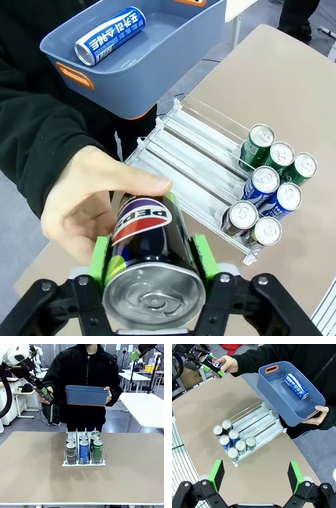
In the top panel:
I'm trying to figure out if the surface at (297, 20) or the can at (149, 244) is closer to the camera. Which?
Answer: the can at (149, 244)
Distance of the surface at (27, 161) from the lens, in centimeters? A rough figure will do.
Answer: 22cm
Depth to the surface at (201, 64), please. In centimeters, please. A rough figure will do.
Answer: 194cm
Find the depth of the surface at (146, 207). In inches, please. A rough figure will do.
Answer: 6in
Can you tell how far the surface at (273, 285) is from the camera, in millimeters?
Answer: 94mm
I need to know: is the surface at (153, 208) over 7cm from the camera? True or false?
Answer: true
